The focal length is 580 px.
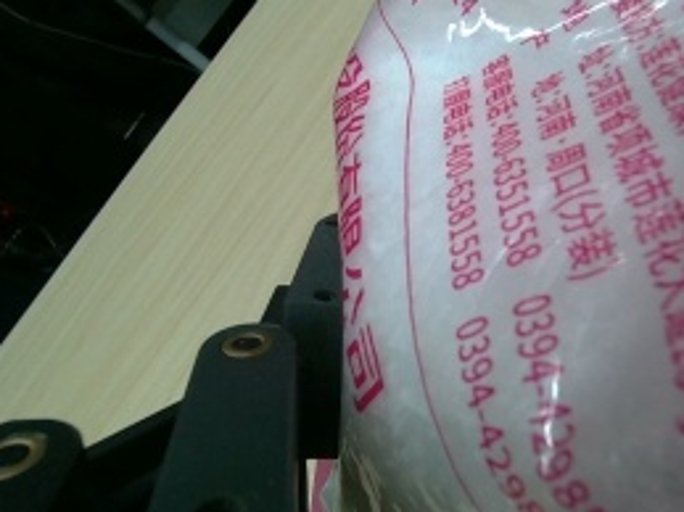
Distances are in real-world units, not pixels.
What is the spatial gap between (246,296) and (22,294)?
1.268 meters

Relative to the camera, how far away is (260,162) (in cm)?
35.0

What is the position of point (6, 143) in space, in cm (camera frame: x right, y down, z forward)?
(-85.7, -29.1, 160.5)

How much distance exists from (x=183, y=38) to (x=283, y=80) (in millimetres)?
1350

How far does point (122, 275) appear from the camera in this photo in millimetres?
404

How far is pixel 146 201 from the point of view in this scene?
431 millimetres

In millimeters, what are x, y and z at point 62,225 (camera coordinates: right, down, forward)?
(-836, -92, 1857)

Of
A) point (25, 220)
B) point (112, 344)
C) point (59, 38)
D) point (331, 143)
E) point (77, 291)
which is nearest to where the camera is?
point (331, 143)

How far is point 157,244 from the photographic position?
392 millimetres

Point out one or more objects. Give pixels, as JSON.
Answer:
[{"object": "bag", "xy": [677, 244]}]

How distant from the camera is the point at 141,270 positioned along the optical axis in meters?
0.389

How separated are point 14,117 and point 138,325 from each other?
1.385 meters

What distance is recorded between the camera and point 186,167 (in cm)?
41.4

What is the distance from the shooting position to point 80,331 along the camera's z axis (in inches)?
16.04

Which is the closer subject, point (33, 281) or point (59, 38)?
point (33, 281)

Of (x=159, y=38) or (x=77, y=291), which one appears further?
(x=159, y=38)

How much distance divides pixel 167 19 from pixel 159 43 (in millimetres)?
142

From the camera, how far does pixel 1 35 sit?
1537 millimetres
